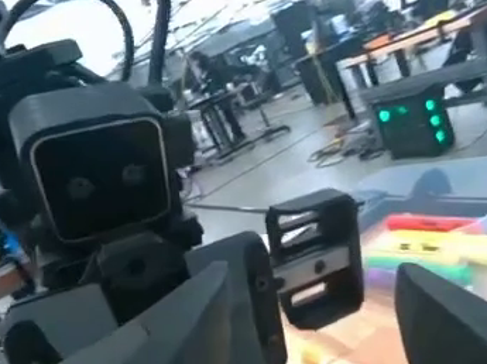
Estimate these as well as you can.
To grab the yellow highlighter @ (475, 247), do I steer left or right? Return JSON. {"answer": "right"}
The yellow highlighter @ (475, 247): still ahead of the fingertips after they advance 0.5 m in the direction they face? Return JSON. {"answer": false}
